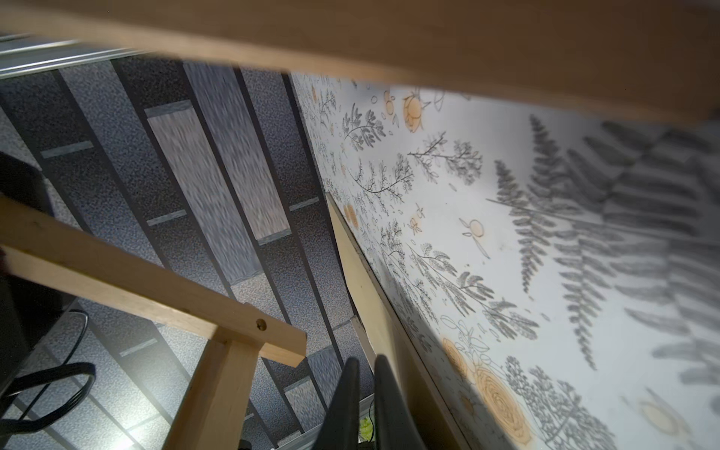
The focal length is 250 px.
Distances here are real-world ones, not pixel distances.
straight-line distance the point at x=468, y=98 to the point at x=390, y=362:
37.7 centimetres
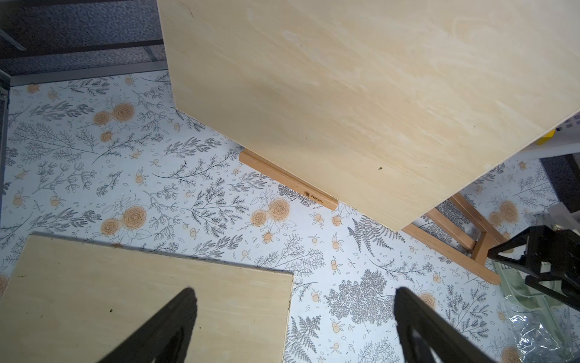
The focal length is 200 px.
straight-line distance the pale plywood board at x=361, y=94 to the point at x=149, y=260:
40.9 centimetres
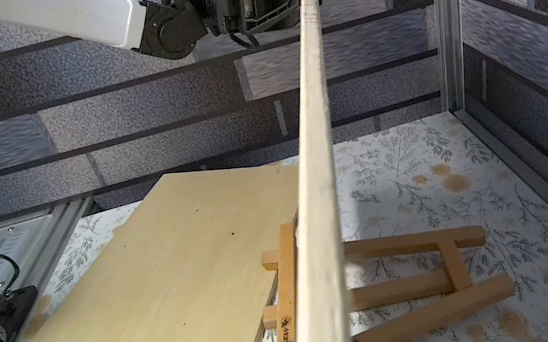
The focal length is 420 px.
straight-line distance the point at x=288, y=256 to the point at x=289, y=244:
1.9 centimetres
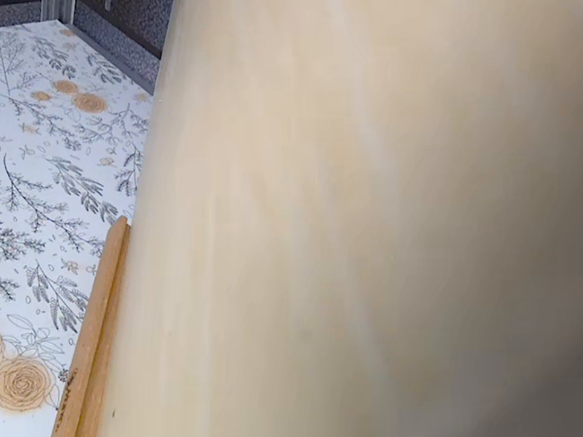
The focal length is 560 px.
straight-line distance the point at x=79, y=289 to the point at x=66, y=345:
5.3 centimetres
